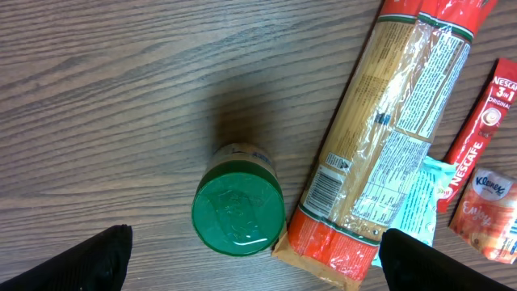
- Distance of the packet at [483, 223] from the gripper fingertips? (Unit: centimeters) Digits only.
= 26.3
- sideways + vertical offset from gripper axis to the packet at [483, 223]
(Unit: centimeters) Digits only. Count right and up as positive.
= [21.2, -9.7]
